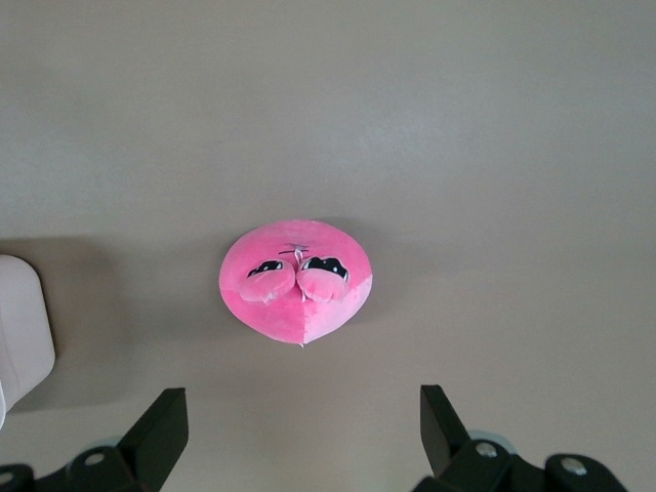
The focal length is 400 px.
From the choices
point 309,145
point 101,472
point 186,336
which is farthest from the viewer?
point 186,336

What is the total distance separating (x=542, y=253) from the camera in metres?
0.57

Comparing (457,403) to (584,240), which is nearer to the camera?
(584,240)

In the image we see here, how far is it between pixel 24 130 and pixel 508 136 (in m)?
0.66

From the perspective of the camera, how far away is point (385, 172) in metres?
0.55

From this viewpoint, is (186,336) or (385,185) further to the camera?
(186,336)

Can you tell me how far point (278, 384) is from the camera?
603mm

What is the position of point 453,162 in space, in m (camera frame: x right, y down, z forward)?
(0.170, -0.118, 0.548)

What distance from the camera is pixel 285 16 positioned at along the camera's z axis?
514 millimetres

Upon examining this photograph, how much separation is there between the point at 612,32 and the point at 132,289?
0.75 m

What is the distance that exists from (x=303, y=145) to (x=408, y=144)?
143 millimetres

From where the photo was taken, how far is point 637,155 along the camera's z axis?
1.792 ft

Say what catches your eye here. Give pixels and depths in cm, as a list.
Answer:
- toy (298, 282): 40.2 cm

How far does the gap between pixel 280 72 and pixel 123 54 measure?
0.21m

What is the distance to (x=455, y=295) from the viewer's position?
0.58 meters

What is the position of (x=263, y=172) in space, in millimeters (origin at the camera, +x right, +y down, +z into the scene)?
(-92, -104, 549)

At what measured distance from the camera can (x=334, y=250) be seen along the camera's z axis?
460mm

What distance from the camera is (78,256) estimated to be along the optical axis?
0.57 metres
